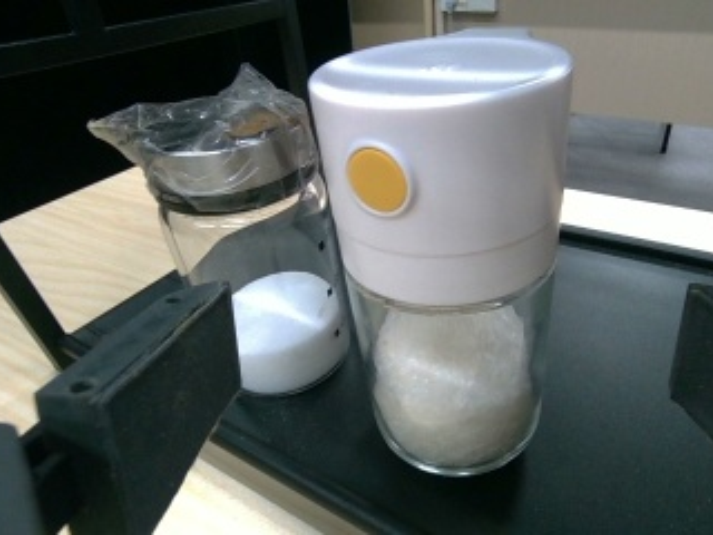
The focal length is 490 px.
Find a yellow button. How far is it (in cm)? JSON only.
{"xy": [375, 172], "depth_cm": 9.8}
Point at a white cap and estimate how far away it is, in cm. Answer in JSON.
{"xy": [440, 110], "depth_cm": 8.9}
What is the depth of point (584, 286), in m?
0.247
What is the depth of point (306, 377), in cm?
19.8
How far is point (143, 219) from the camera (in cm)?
36.1
